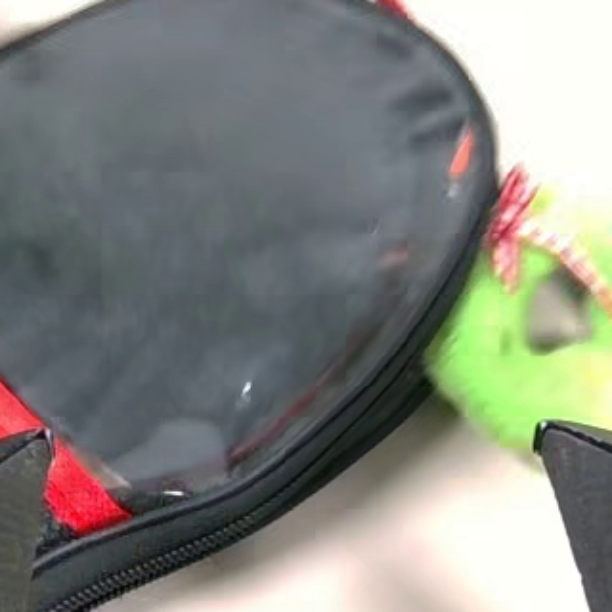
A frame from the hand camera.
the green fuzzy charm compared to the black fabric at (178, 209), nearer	The green fuzzy charm.
